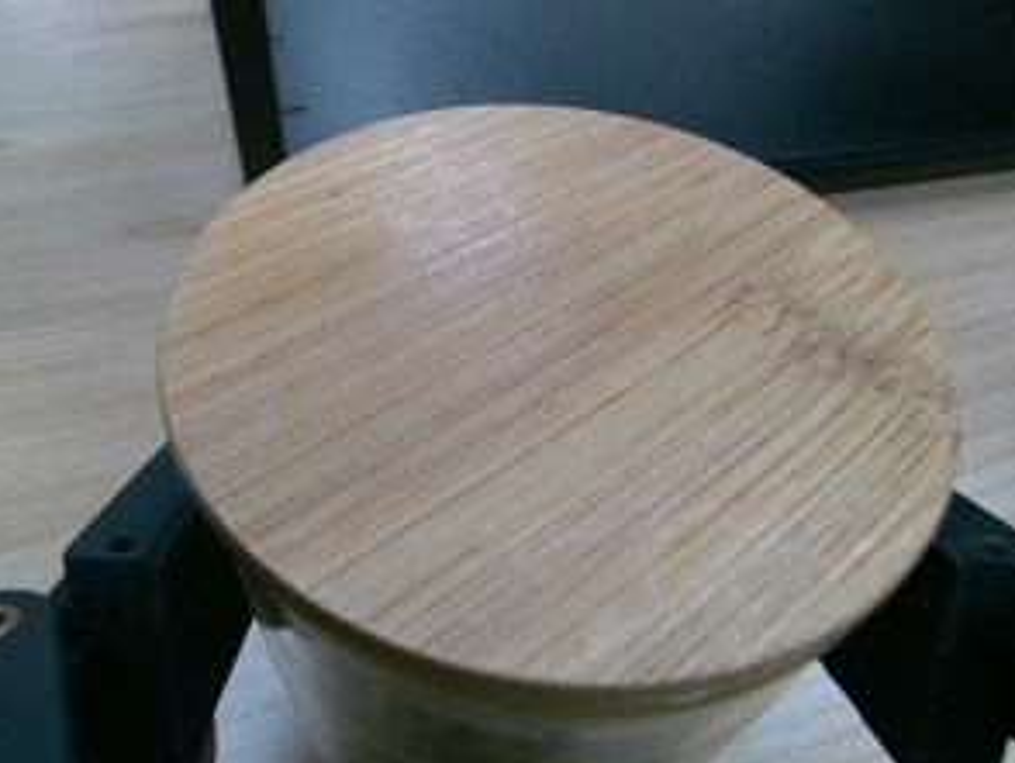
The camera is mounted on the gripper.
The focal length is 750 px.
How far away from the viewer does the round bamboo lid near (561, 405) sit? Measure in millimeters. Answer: 62
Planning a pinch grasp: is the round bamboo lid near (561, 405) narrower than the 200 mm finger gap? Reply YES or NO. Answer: YES.
